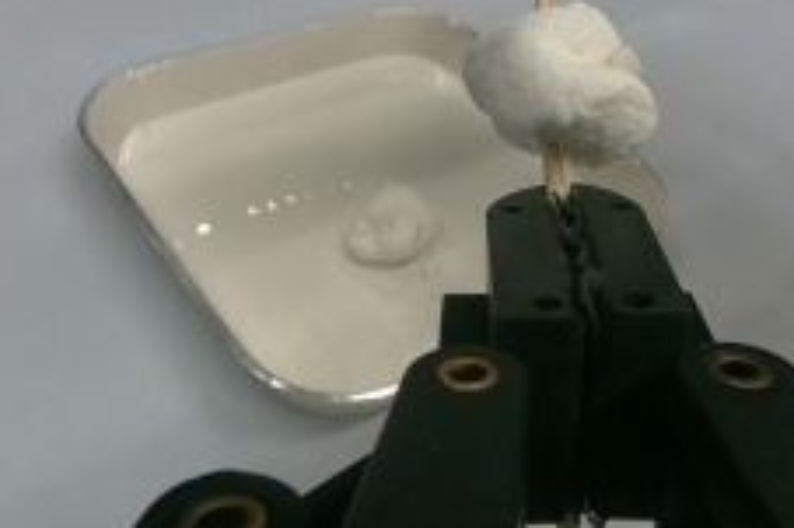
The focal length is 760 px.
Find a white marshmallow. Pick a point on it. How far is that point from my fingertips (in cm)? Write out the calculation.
Where the fingertips would meet: at (551, 278), depth ≈ 11.4 cm
White marshmallow: at (550, 71), depth ≈ 12.8 cm
Forward = object depth - fingertip depth = 12.8 - 11.4 = 1.4 cm
Right of the fingertips ≈ 0.1 cm
Down from the fingertips ≈ -3.4 cm
Straight-line distance = sqrt(forward^2 + right^2 + down^2) = sqrt(1.4^2 + 0.1^2 + (-3.4)^2) = 3.7 cm
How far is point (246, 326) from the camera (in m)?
0.208
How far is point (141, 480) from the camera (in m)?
0.175
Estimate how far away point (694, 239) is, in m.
0.269
